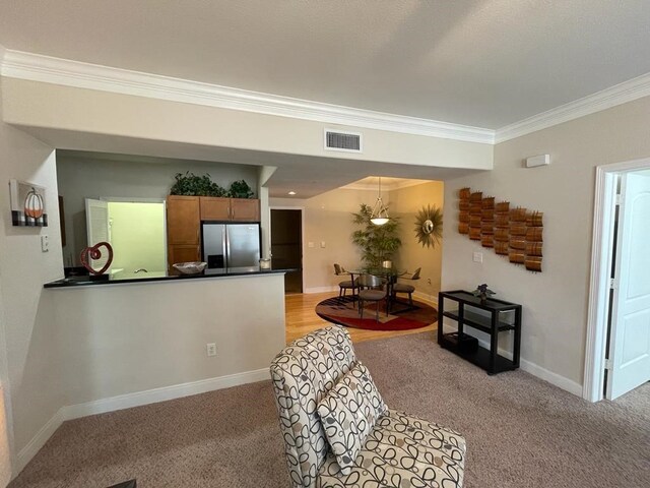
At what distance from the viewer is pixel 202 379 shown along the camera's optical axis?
8.85ft

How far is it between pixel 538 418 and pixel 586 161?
87.3 inches

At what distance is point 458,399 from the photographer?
2.57 metres

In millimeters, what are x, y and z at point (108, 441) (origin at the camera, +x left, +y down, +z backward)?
(1537, 1400, -2053)

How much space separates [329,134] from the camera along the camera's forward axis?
268cm

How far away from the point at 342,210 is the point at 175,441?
5840mm

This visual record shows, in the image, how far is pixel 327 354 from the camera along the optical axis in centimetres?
158

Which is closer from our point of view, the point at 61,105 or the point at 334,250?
the point at 61,105

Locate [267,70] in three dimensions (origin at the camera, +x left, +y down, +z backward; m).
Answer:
(0.40, -1.21, -2.03)

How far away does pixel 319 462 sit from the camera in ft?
4.29

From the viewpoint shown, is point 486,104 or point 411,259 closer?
point 486,104

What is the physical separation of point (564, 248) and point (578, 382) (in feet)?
4.02

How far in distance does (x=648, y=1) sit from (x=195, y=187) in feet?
15.6

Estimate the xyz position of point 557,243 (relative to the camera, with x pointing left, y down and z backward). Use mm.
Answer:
(-2246, -5, -2803)

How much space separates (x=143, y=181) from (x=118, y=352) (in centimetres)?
308

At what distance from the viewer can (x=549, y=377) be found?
9.40 feet

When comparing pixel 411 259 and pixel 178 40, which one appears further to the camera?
pixel 411 259

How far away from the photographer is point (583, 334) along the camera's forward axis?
2.61 metres

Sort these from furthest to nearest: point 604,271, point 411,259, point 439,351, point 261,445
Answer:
1. point 411,259
2. point 439,351
3. point 604,271
4. point 261,445

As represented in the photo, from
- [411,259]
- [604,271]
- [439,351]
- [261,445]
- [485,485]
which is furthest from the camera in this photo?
[411,259]

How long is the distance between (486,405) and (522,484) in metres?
0.81

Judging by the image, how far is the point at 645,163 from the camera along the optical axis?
2.20m

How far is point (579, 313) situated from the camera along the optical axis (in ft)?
8.67
